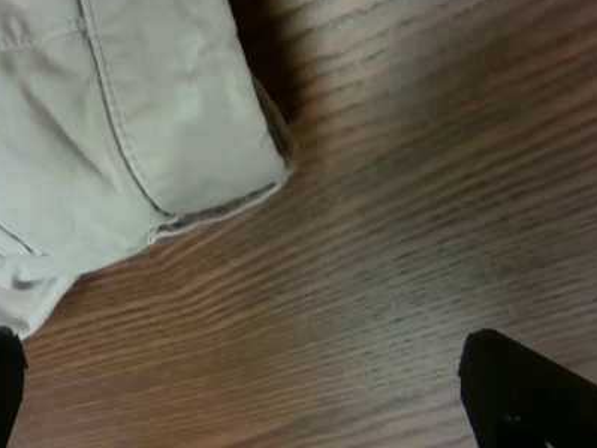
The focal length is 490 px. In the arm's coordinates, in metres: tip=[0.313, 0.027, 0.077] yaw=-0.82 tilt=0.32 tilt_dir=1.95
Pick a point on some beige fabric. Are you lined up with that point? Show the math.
Beige fabric: pixel (24, 26)
Where the gripper would land: (314, 203)
Gap right in the picture: about -0.105 m
Gap up in the picture: about 0.060 m
Picture right, in the arm's axes = (cos(yaw), sin(yaw)) = (cos(-0.82), sin(-0.82)) = (0.682, -0.731)
Picture up, in the arm's axes = (-sin(yaw), cos(yaw)) = (0.731, 0.682)
Move = gap right * picture right + gap up * picture up = -0.105 * (0.682, -0.731) + 0.060 * (0.731, 0.682) = (-0.028, 0.118) m
Target = tip + move = (0.313, 0.027) + (-0.028, 0.118) = (0.285, 0.145) m
Length of the move = sqrt((-0.028)^2 + 0.118^2) = 0.121 m
Lined up (within 0.02 m)? 0.121 >= 0.02, so no
